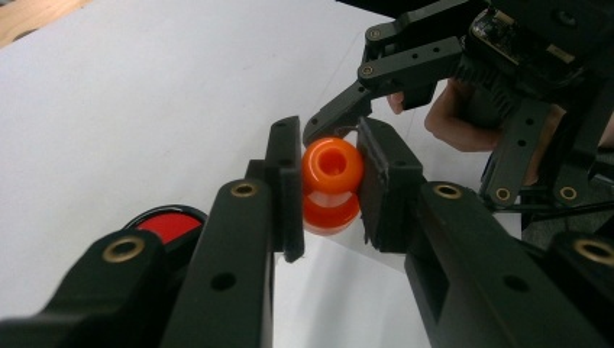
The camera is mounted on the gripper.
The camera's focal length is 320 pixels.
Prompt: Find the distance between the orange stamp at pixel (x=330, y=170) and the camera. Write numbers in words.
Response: one hundred seven millimetres

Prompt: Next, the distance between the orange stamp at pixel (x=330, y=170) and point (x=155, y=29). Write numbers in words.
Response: three hundred thirty-three millimetres

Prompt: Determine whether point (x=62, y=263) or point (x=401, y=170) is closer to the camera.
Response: point (x=401, y=170)

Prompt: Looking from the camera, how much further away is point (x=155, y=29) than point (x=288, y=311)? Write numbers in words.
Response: one hundred forty-eight millimetres

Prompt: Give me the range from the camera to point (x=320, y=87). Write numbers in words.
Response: three hundred twenty-four millimetres

